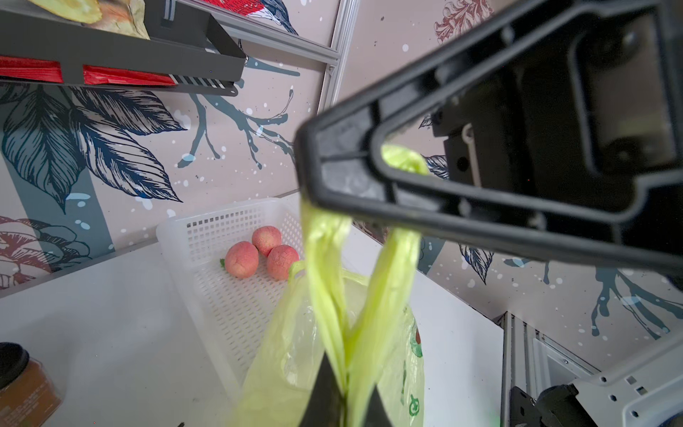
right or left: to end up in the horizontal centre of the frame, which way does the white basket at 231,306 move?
right
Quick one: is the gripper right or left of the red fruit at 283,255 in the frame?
right
